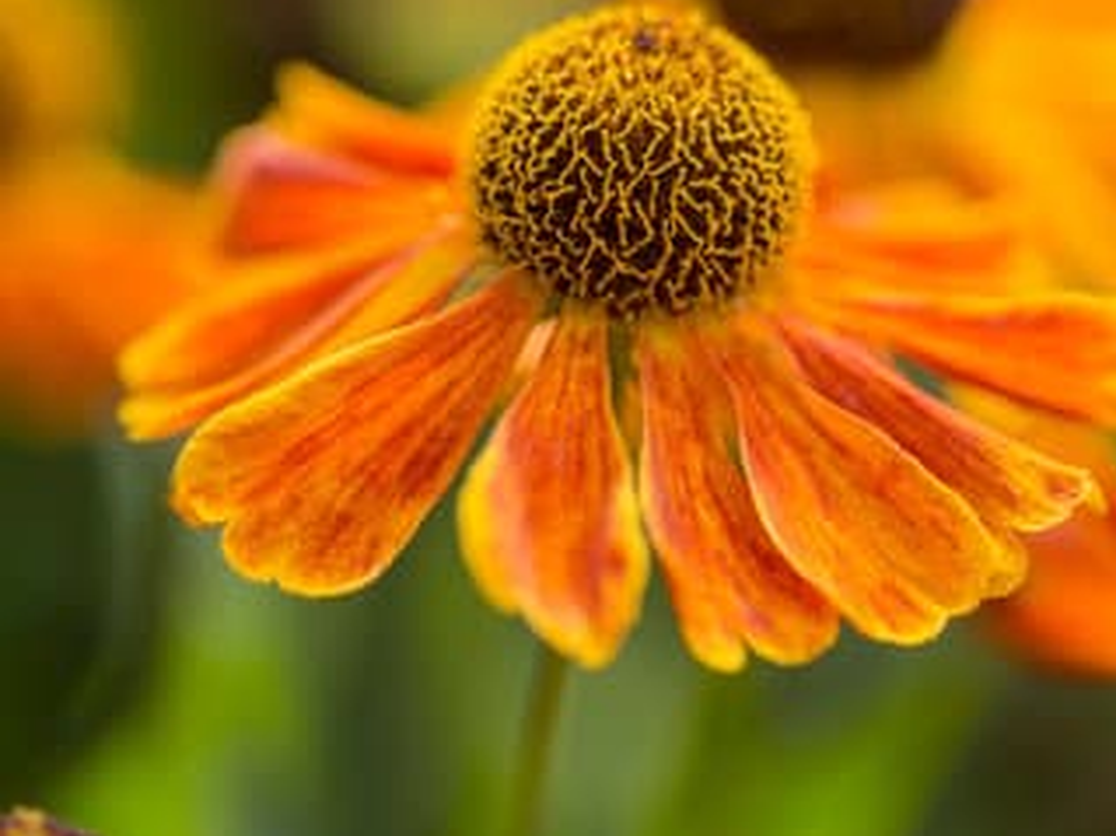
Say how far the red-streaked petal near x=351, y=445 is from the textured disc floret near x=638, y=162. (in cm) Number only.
2.7
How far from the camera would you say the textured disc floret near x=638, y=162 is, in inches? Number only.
10.6
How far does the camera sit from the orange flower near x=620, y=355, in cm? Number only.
26.9
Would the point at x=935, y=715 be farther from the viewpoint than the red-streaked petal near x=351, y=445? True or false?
True.
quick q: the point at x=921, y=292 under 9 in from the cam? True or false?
False.
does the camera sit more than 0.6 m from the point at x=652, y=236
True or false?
False.
